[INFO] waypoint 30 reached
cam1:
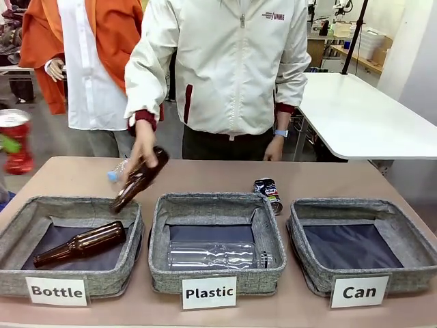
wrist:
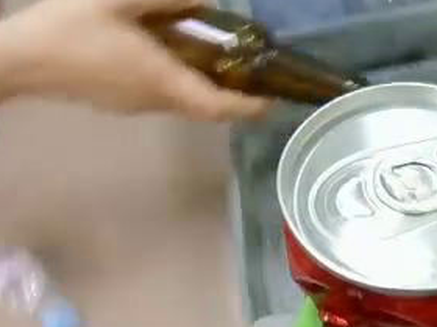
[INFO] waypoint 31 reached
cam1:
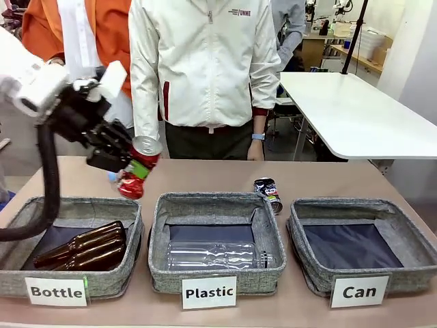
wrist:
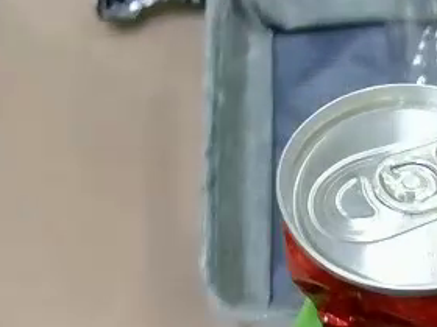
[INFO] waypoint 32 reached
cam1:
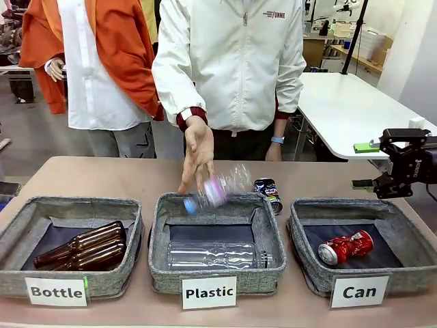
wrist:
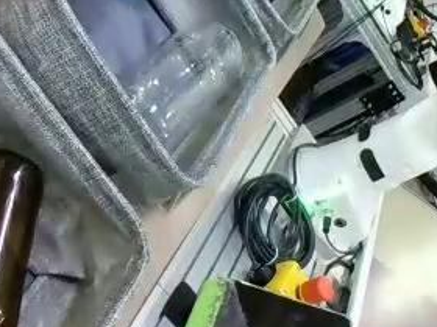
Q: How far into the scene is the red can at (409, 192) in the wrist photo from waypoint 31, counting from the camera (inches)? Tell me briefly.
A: 4 in, roughly.
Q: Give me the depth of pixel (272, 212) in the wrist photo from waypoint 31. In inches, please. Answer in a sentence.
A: Its depth is about 17 in.
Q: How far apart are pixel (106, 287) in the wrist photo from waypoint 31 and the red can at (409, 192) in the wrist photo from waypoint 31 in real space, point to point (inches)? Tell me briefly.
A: 15 in
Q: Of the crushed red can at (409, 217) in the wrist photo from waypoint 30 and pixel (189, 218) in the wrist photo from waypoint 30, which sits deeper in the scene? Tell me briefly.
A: Probably pixel (189, 218) in the wrist photo from waypoint 30.
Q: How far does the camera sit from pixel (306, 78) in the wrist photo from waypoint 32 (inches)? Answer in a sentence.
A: It's about 98 in away.
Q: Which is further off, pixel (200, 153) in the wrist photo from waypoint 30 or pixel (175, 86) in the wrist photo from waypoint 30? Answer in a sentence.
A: That would be pixel (200, 153) in the wrist photo from waypoint 30.
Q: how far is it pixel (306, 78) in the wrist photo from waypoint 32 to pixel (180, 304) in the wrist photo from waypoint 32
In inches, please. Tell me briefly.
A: Around 76 in.
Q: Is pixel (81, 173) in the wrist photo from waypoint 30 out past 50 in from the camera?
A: No.
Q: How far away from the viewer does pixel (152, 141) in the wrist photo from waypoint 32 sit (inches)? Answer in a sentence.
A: It's about 16 in away.
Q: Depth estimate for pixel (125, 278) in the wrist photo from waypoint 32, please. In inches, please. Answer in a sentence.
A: The camera is 15 in from pixel (125, 278) in the wrist photo from waypoint 32.
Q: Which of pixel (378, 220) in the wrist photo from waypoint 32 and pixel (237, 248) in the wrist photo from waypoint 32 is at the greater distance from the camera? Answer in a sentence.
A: That's pixel (378, 220) in the wrist photo from waypoint 32.
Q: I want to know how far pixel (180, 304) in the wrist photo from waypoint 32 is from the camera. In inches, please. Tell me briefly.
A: 27 in, roughly.
